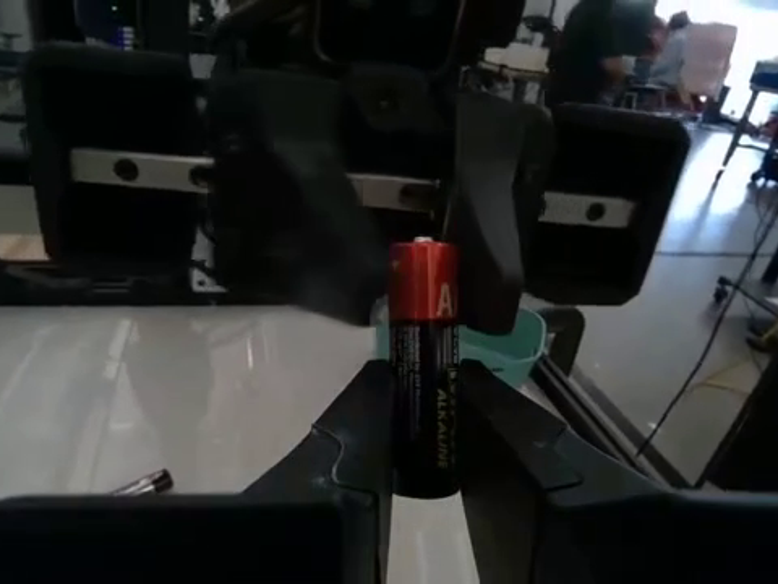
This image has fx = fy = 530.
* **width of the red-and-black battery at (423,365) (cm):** 1.1
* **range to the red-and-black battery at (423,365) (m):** 0.091
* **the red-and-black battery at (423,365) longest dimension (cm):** 4.6
